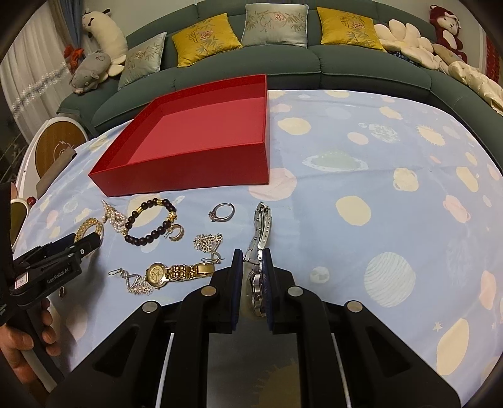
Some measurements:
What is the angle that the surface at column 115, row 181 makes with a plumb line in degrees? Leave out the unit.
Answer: 1
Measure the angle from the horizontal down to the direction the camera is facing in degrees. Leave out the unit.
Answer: 51
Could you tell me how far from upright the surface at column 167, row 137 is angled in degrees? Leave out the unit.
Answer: 89
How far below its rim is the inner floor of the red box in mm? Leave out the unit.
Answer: 48
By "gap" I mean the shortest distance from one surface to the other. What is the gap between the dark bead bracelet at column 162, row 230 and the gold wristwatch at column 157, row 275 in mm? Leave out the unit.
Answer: 29
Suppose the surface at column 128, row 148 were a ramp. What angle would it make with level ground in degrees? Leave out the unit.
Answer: 89
